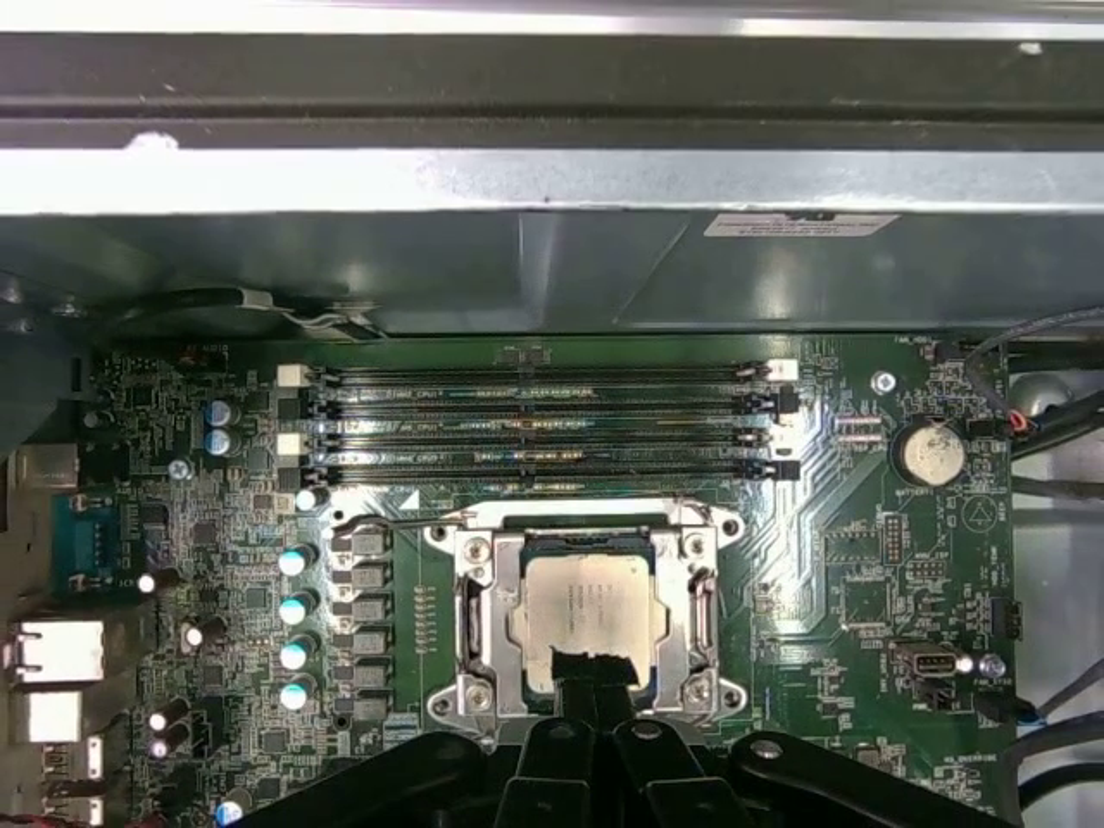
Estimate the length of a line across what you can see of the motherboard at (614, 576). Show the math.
Actual span ~ 30.7 cm
Endpoints: (52, 587), (1011, 569)
Span in the image = sqrt((1011 - 52)**2 + (587 - 569)**2) = 959 px
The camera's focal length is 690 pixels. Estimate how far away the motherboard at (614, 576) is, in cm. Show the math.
Depth = focal length * actual span / span in the image = 690 * 30.7 / 959 = 22.1 cm
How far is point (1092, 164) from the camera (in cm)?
7.5
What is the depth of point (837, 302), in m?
0.182
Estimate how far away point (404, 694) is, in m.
0.220
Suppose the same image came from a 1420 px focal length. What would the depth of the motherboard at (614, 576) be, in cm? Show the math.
Depth = focal length * actual span / span in the image = 1420 * 30.7 / 959 = 45.5 cm
